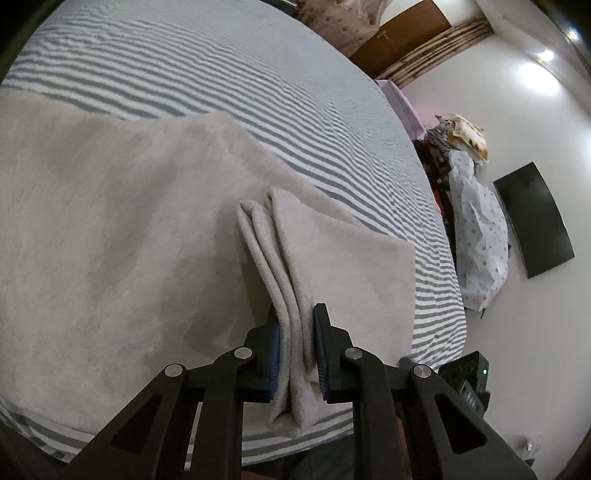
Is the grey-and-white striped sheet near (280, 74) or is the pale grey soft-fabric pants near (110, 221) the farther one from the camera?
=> grey-and-white striped sheet
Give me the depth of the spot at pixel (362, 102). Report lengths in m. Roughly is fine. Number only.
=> 0.61
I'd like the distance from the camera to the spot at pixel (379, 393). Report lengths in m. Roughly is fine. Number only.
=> 0.06
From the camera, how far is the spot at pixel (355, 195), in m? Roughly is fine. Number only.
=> 0.31
